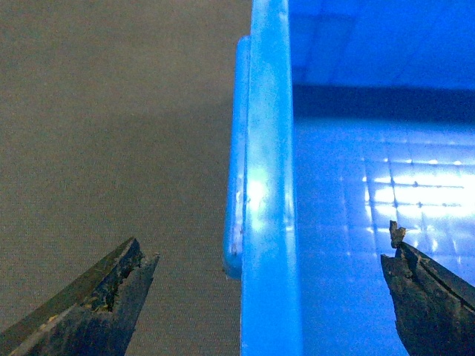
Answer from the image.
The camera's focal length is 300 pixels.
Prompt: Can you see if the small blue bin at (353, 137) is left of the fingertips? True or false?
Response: false

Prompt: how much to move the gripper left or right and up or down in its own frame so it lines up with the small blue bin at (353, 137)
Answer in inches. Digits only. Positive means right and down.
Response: 3.9, 1.5

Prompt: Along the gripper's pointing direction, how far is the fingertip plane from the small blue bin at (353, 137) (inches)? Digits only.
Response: 7.8

